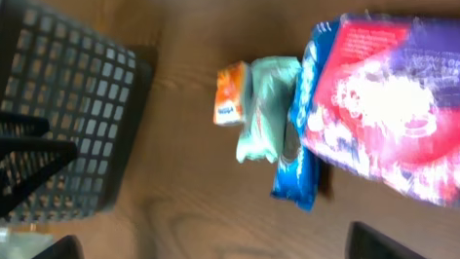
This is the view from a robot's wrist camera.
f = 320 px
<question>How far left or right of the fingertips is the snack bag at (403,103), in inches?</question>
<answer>Estimate: 5.3 in right.</answer>
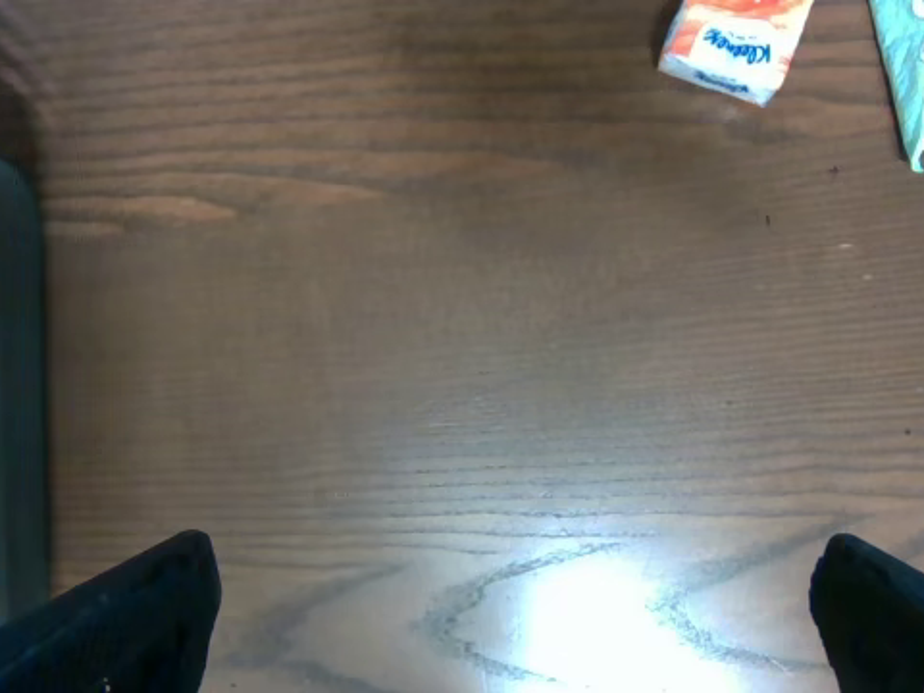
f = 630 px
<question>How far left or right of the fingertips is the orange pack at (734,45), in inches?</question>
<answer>Estimate: 3.8 in right.</answer>
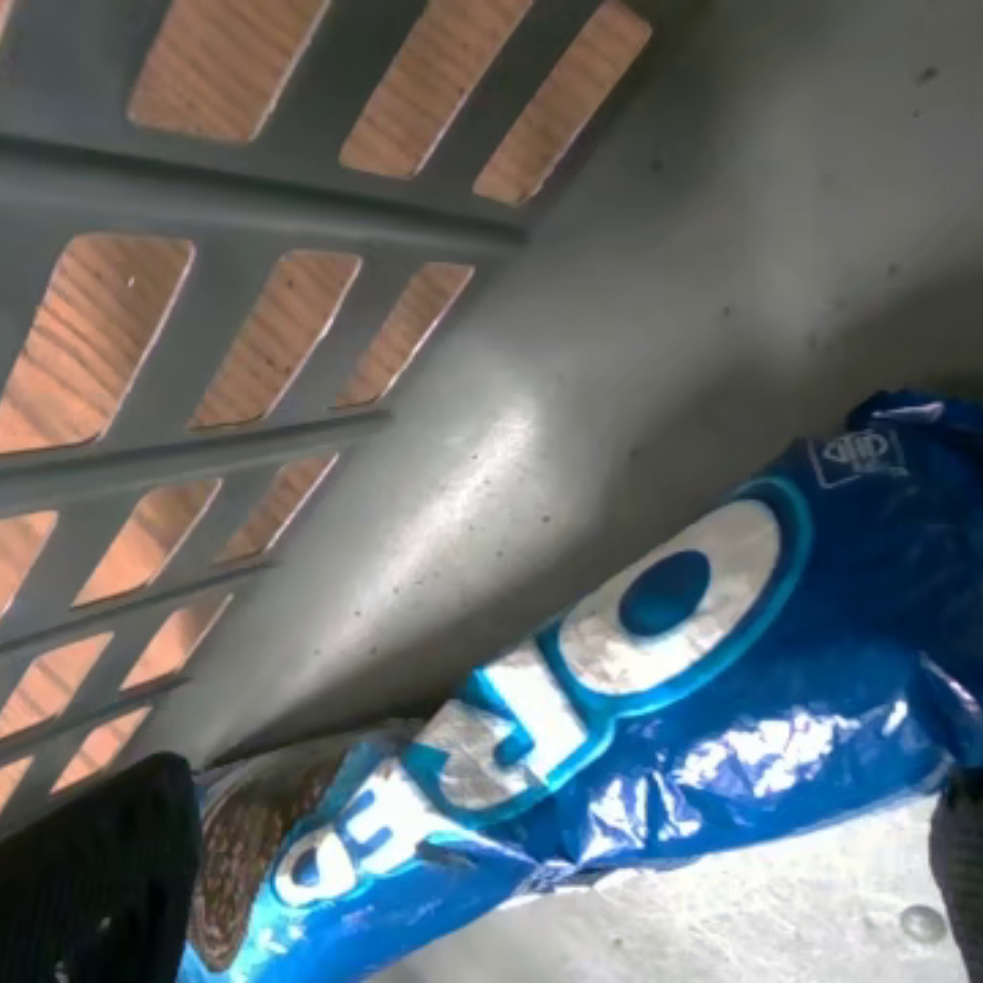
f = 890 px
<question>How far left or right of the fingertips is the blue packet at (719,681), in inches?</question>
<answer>Estimate: 0.7 in right.</answer>
